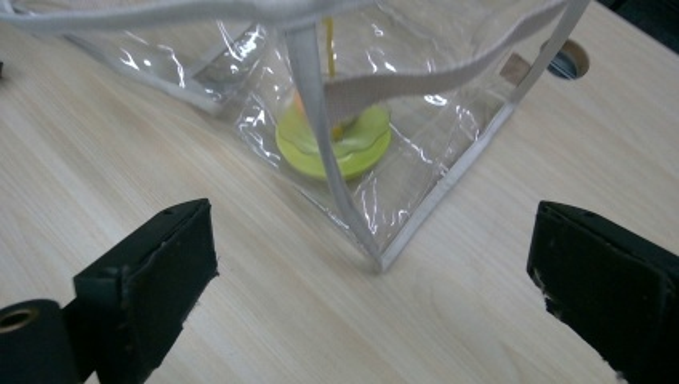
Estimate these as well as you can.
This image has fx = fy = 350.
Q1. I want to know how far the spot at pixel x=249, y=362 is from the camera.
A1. around 252 millimetres

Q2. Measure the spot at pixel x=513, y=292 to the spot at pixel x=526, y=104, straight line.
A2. around 171 millimetres

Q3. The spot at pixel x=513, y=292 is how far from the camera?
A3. around 273 millimetres

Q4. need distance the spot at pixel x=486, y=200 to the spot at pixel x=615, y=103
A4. around 168 millimetres

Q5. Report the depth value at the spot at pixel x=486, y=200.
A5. around 293 millimetres

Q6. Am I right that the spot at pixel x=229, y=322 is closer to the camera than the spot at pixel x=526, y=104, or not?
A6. yes

